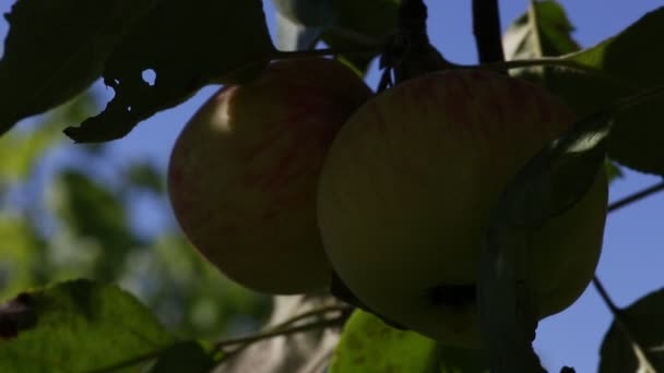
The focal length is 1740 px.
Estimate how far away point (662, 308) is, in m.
0.552
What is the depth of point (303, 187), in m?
0.476
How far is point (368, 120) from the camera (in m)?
0.446
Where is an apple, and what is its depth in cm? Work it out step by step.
Location: (446, 200)
Edge pixels: (325, 245), (601, 171)
Size in the image = √((601 - 325)² + (245 - 171)²) = 286 px
Actual size ≈ 7.2 cm
Depth = focal length · actual size / size in the image = 1740 · 7.2 / 286 = 43.8 cm
